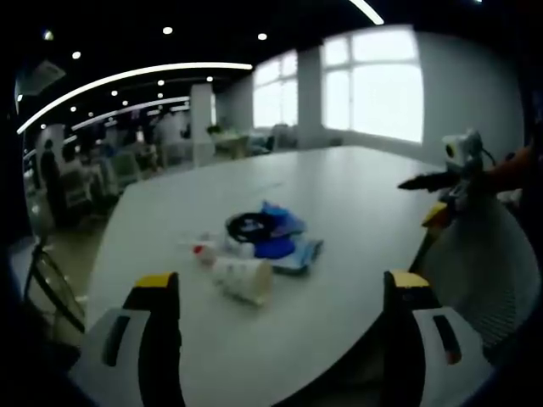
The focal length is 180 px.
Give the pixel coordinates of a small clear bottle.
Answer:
[206,252]

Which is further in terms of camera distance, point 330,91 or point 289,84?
point 289,84

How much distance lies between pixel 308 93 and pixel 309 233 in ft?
10.914

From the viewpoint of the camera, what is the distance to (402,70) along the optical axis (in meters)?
1.543

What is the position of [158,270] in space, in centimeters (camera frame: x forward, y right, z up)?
(28.7, -24.7, -14.7)

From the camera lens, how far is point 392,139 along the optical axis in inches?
81.73

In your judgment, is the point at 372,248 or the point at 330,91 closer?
the point at 372,248

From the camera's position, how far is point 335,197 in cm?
62.1

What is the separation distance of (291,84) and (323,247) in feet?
12.763

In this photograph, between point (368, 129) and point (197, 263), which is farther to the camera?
point (368, 129)

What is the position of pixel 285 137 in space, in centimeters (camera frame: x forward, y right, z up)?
(256.4, 9.7, 91.0)

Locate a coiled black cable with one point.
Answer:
[251,227]

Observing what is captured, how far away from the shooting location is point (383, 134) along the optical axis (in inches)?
85.69

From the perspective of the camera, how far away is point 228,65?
11.741ft

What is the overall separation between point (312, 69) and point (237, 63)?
2.294m

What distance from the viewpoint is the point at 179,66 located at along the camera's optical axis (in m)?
2.857

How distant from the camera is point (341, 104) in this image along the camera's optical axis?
100.64 inches

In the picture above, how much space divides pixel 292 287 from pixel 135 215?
1.917 ft

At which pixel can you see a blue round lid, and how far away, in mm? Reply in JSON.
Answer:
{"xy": [273, 248], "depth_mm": 356}

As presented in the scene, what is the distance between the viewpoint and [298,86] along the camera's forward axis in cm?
308.6
